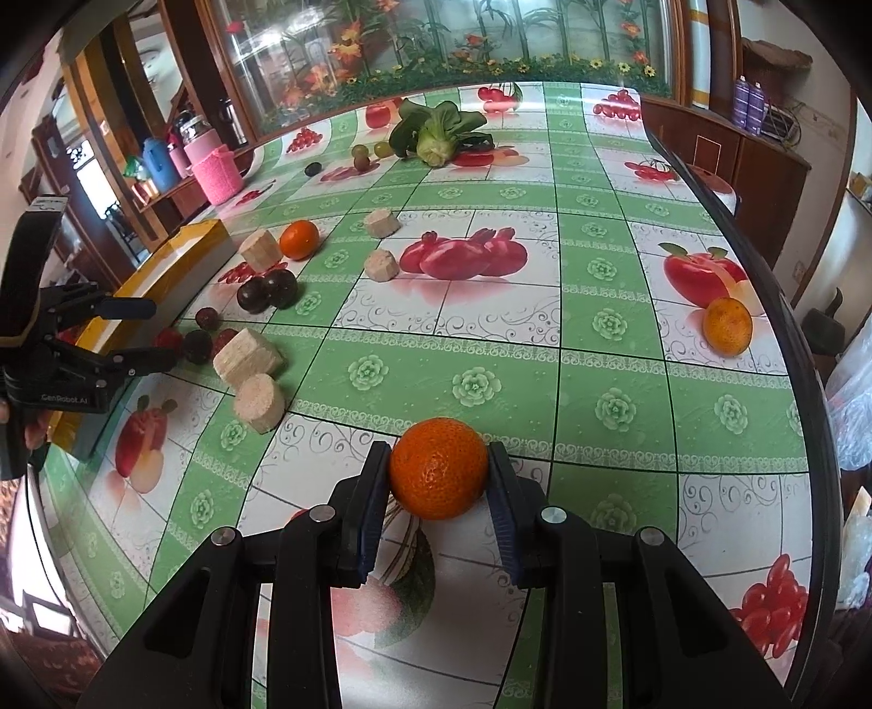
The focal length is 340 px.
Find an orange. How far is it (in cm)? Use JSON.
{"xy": [438, 476], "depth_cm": 9.8}
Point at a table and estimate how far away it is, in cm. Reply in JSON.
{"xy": [599, 262], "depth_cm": 19.4}
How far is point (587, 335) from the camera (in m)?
0.16
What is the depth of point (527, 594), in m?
0.10
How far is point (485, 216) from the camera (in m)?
0.25
